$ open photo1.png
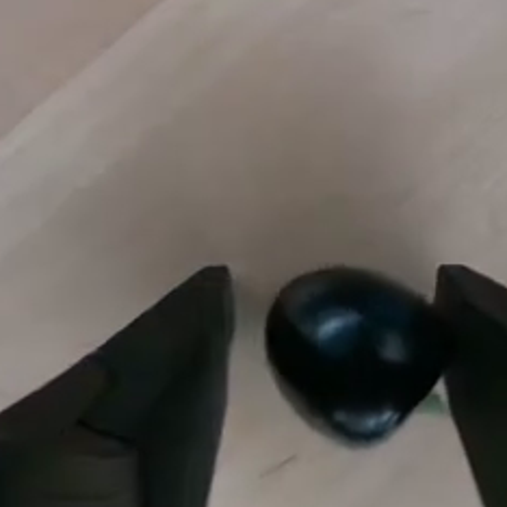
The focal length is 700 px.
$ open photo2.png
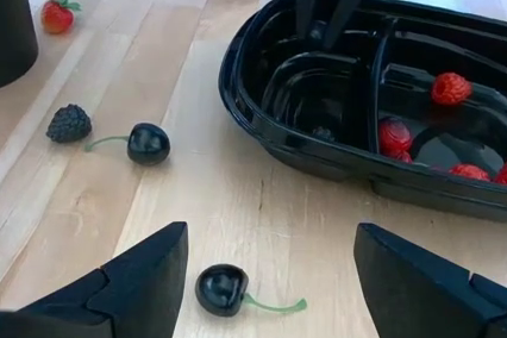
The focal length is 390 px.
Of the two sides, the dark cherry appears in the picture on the left.
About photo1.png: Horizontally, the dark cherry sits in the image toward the right.
